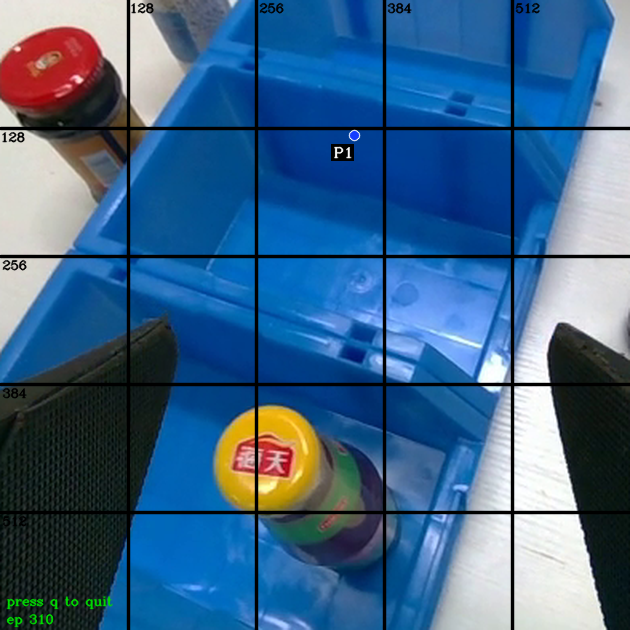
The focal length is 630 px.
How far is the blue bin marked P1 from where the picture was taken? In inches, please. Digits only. 15.7
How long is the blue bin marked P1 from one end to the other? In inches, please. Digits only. 9.5
